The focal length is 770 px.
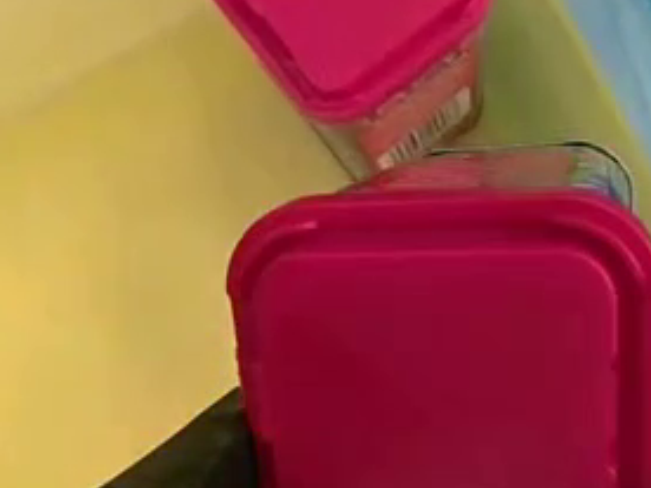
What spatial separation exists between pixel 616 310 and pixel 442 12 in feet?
0.311

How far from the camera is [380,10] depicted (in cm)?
15.3

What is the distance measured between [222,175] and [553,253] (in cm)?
18.3

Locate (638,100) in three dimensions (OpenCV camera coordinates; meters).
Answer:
(0.093, -0.042, 0.226)

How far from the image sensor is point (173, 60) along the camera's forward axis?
10.01 inches

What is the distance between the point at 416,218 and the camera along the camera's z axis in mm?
77

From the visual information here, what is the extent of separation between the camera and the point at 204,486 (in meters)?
0.075

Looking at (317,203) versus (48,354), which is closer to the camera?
(317,203)

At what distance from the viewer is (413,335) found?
77 mm

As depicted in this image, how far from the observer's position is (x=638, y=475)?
0.247ft

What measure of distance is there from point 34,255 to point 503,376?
0.212 metres

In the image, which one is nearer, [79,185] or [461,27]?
[461,27]

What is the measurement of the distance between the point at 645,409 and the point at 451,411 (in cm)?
1.9

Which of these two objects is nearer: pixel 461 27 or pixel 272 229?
pixel 272 229

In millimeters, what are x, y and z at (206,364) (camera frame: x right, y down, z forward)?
(-37, 37, 239)

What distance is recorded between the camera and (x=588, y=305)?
0.237ft

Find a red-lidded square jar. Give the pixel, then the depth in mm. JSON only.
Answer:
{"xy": [449, 392], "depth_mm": 77}

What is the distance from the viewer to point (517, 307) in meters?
0.074
